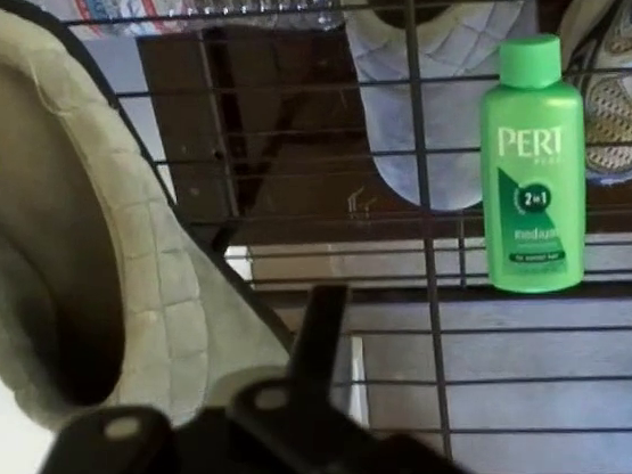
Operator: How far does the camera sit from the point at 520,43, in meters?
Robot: About 0.289 m
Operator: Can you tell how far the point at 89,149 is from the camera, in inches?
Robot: About 12.1 in
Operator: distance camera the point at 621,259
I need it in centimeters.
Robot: About 67.7 cm
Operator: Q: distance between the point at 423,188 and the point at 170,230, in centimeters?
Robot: About 14.5 cm
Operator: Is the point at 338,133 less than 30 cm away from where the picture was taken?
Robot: No
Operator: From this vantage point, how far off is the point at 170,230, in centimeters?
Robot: About 32.2 cm
